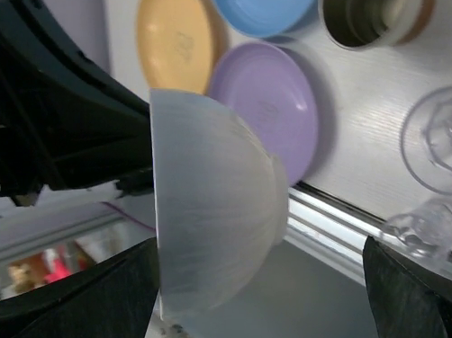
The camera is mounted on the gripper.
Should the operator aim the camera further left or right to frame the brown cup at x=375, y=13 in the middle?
right
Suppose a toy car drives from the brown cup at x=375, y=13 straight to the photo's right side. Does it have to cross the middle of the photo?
no
